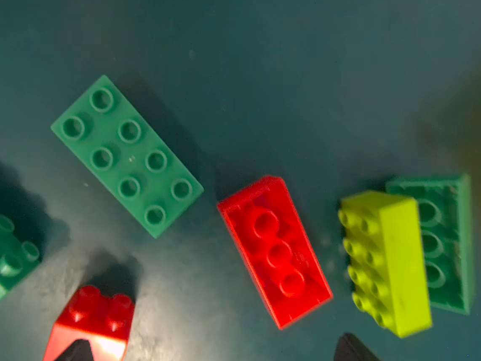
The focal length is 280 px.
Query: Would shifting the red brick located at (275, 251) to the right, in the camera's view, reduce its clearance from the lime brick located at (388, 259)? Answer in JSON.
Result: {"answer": "yes"}
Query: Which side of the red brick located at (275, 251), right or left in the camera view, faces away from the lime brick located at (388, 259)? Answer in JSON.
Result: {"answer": "left"}
